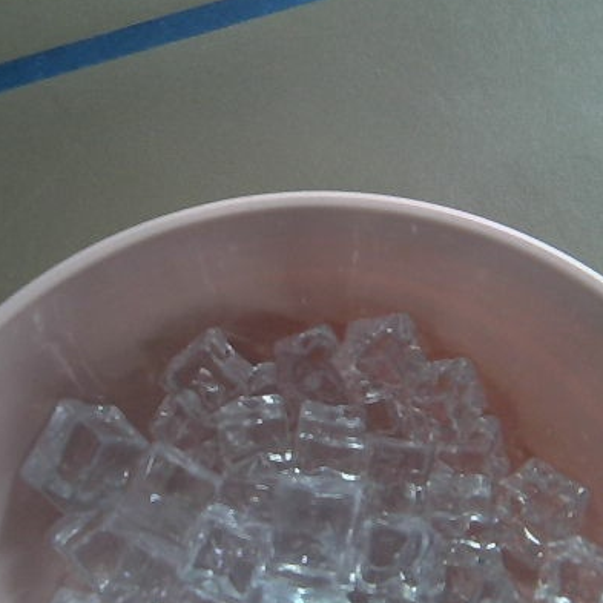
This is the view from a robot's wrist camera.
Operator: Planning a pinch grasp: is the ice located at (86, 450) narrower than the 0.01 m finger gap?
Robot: No.
